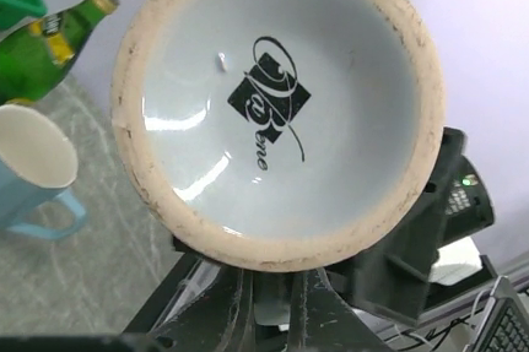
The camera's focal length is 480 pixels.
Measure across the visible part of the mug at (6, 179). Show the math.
Real size ≈ 10.9 cm
Endpoints: (4, 228), (10, 105)
Size in pixels = √((10 − 4)² + (228 − 105)²) = 123 px
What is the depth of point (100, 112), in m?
0.716
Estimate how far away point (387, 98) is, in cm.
9.7
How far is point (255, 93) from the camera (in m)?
0.100
